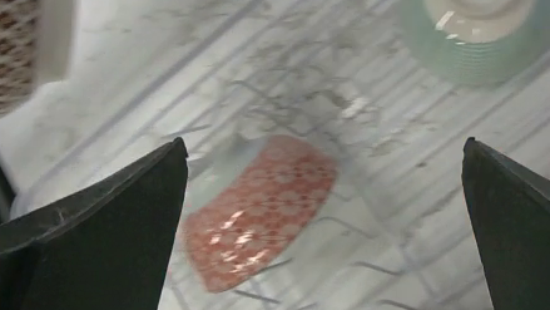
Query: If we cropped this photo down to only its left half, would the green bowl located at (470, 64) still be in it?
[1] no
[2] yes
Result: 1
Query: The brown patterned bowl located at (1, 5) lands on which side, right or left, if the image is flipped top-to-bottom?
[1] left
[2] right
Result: 1
